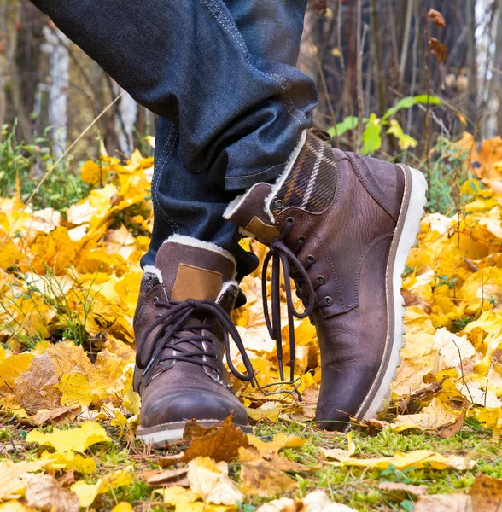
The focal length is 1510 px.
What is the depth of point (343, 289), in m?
1.46
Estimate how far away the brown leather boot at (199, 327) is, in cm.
144.6
